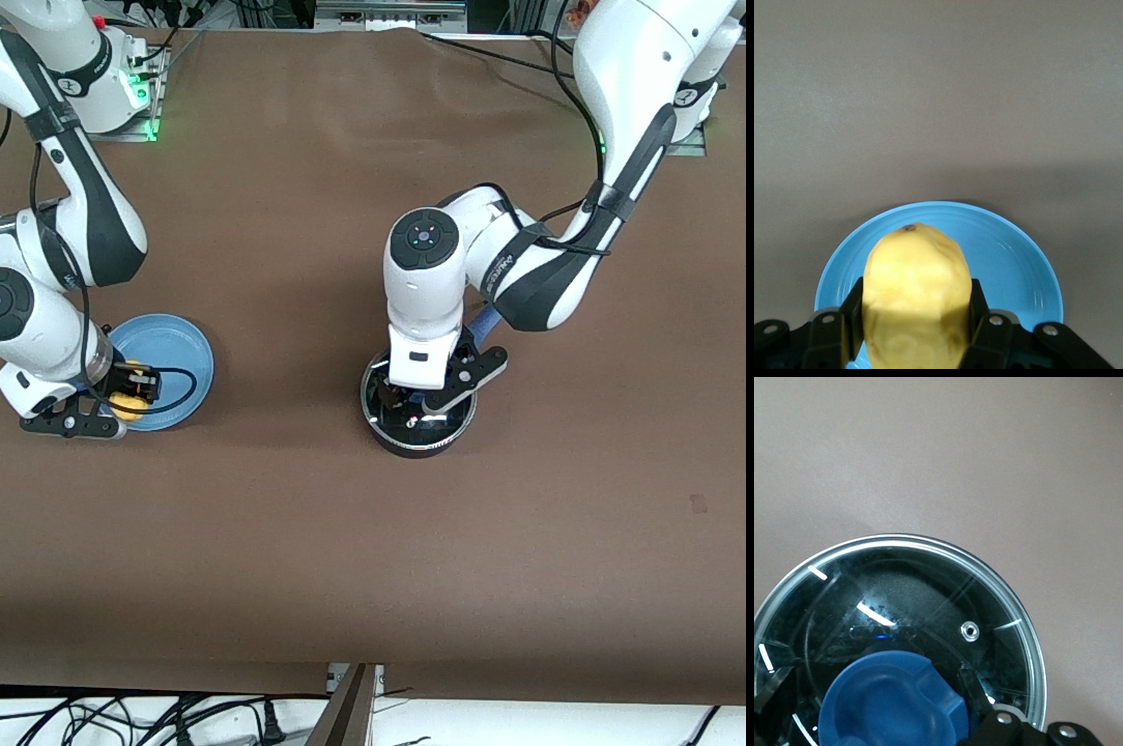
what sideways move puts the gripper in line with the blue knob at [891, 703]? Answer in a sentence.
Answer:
It's 0.9 centimeters right.
